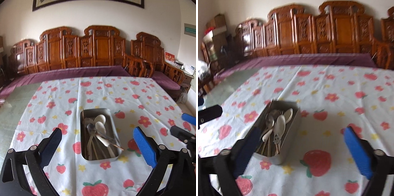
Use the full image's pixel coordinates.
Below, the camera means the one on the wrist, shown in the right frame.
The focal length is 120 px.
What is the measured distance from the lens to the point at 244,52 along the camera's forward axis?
67.07 inches

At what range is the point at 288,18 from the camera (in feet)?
4.024

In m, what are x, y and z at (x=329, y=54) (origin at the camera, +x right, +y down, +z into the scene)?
(0.370, -0.483, 1.209)

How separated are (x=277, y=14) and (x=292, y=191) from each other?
1.680 meters

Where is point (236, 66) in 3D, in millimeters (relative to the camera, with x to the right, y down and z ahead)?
(-872, -458, 1547)

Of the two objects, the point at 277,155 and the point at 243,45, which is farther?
the point at 243,45

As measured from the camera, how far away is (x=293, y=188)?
22.3 cm

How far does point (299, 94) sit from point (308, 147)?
0.843ft

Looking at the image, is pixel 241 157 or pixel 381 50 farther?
pixel 381 50

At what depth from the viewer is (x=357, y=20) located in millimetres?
940

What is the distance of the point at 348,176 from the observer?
218mm

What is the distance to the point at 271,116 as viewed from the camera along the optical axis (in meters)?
0.410

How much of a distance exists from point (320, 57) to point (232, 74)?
2.936ft

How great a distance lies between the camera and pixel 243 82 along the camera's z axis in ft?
2.500

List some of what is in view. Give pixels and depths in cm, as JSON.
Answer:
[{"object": "tray", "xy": [292, 132], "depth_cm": 33.0}]

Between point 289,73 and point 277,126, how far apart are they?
1.401 ft

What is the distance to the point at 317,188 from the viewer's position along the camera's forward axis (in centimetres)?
21.4

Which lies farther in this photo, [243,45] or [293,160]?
[243,45]
